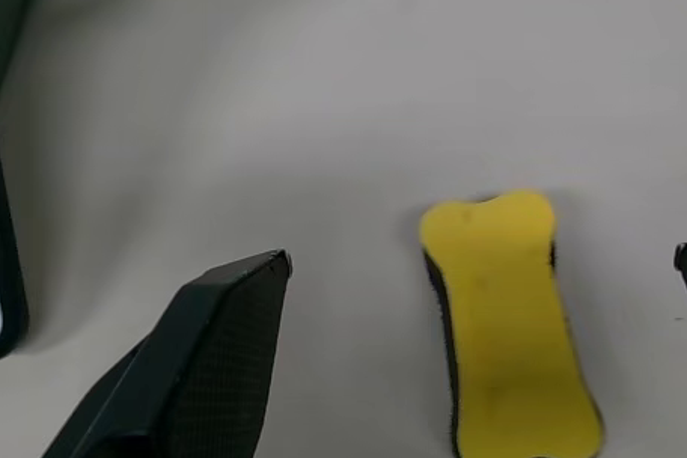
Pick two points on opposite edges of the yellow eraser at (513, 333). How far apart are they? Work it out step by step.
True size ~ 2.9 cm
Edges: (448, 344), (567, 325)
Size in the image = sqrt((567 - 448)**2 + (344 - 325)**2) = 121 px
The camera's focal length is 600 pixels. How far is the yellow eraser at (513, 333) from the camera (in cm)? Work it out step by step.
Distance = focal length * true size / size in the image = 600 * 2.9 / 121 = 14.4 cm
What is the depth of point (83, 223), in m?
0.182
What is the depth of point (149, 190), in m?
0.184
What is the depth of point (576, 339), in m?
0.157
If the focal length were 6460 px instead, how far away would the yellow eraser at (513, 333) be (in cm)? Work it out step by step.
Distance = focal length * true size / size in the image = 6460 * 2.9 / 121 = 154.8 cm
